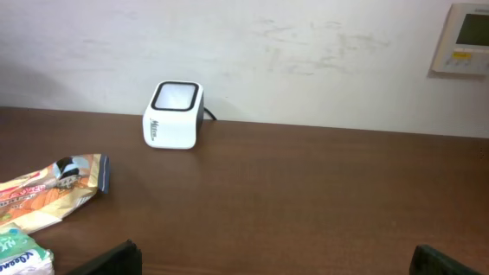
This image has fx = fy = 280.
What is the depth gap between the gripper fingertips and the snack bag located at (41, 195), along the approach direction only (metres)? 0.202
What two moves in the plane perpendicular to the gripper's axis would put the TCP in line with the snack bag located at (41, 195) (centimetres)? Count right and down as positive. -27.4, 10.8
